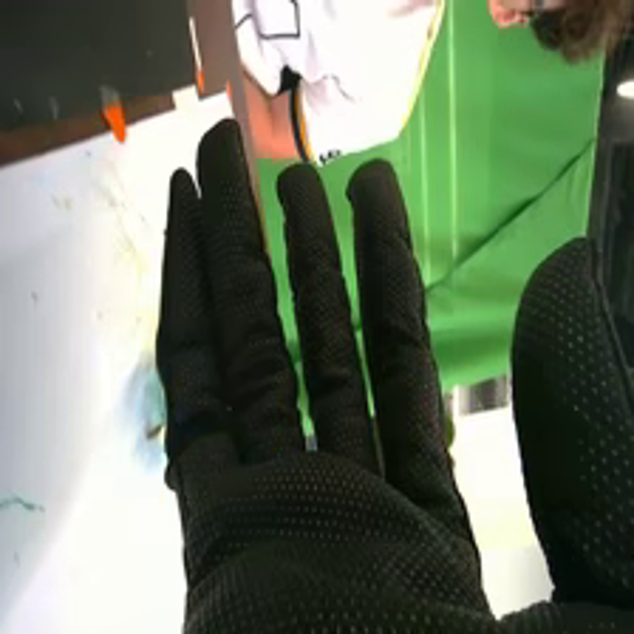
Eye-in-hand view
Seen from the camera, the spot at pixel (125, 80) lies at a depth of 20.5 centimeters.
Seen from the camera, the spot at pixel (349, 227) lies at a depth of 131.7 centimeters.
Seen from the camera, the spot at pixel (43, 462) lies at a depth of 14.0 centimeters.
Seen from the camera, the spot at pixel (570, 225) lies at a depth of 122.5 centimeters.
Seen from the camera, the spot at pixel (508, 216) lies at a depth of 125.3 centimeters.
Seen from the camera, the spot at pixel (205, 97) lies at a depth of 31.1 centimeters.
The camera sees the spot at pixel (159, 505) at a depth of 20.7 centimeters.
